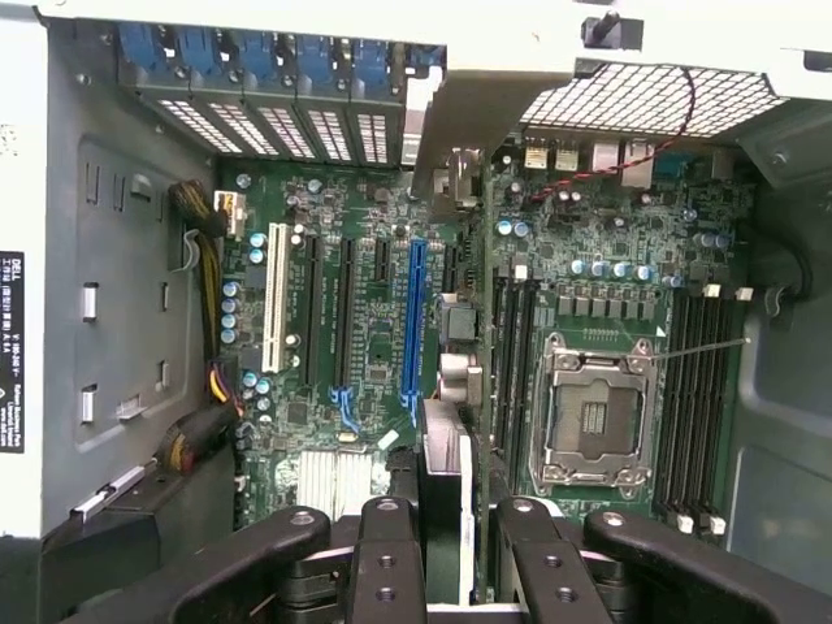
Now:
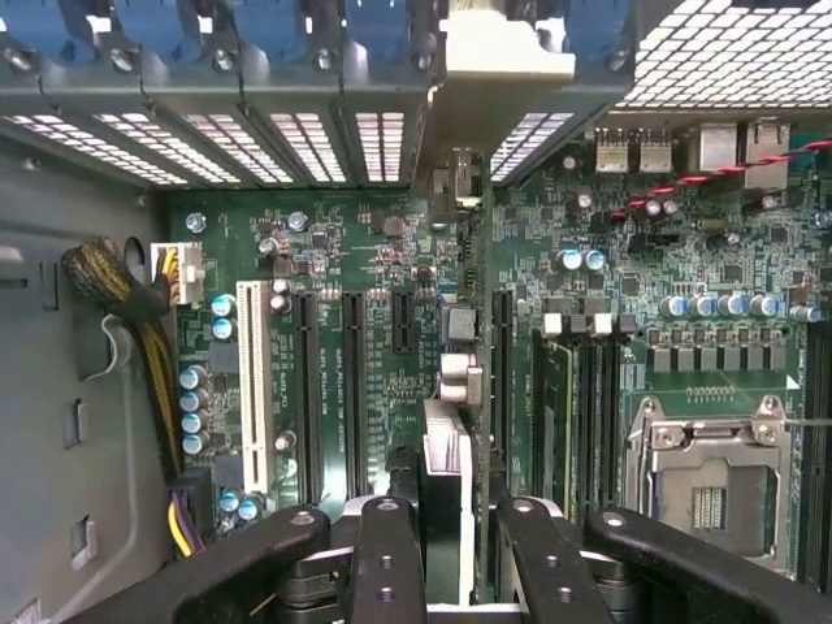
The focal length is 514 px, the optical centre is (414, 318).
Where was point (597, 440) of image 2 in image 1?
[515, 361]
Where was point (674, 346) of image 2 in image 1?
[575, 297]
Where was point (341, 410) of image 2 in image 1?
[334, 322]
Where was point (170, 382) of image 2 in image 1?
[217, 289]
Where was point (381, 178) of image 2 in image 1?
[375, 160]
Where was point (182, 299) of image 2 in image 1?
[232, 230]
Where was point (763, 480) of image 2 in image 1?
[634, 400]
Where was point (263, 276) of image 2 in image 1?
[287, 222]
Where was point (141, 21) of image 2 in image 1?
[251, 59]
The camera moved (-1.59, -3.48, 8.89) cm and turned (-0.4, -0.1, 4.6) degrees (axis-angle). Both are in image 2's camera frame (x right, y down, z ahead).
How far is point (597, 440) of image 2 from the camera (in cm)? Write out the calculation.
Same point in image 1: (515, 361)
Lens distortion: small
Corrected for the turn = (515, 361) rotated by (0.4, 0.1, -4.6) degrees = (519, 349)
Disparity in y = 349 - 440 = -91 px
Pixels from centre = 349 - 318 = 31 px
Depth = (focal length · move down - pixels from centre · move ahead) / disparity = (514 · (-3.48) - 31 · 8.89) / (-91) = (-1788.72 - 275.59) / (-91) = -2064.31 / (-91) = 22.7 cm
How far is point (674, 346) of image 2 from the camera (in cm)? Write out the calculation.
Same point in image 1: (575, 297)
Lens distortion: small
Corrected for the turn = (575, 297) rotated by (0.4, 0.1, -4.6) degrees = (574, 281)
Disparity in x = 574 - 674 = -100 px
Pixels from centre = 574 - 414 = 160 px
Depth = (focal length · move right - pixels from centre · move ahead) / disparity = (514 · (-1.59) - 160 · 8.89) / (-100) = (-817.26 - 1422.4) / (-100) = -2239.66 / (-100) = 22.4 cm
